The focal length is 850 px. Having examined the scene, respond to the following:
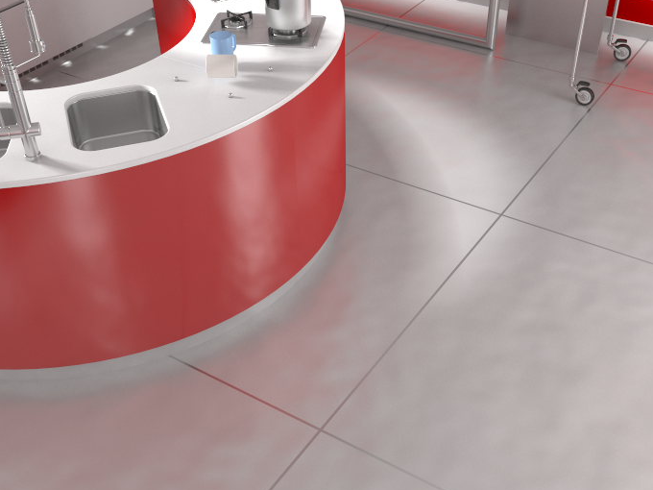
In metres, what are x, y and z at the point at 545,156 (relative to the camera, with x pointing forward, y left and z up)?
(4.29, -1.10, 0.44)

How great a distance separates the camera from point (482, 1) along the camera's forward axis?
5.82 meters

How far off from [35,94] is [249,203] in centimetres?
84

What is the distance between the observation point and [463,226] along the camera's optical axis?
12.6ft

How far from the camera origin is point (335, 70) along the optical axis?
10.8 ft

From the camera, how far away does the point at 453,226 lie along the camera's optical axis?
3834mm

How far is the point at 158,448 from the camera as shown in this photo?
2856 mm

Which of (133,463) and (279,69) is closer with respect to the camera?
(133,463)

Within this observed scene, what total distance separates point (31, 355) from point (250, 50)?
4.54 feet

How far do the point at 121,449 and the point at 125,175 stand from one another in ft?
3.05

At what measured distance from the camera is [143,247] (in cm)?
284

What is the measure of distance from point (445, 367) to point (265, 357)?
67 cm

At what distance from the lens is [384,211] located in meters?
3.94

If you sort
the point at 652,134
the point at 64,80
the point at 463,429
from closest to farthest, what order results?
the point at 463,429 → the point at 652,134 → the point at 64,80

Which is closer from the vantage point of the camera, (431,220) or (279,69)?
(279,69)

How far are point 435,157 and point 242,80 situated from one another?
4.93 ft

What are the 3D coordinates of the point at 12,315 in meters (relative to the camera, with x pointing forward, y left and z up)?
(2.88, 1.07, -0.24)

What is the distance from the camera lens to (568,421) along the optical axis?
9.57 feet

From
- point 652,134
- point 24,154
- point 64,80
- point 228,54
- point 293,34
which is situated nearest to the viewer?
point 24,154

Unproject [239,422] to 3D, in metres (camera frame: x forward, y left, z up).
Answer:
(2.94, 0.30, -0.62)

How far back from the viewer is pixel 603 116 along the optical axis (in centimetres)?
459

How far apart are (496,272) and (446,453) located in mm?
1003

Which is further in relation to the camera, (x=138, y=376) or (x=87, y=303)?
(x=138, y=376)
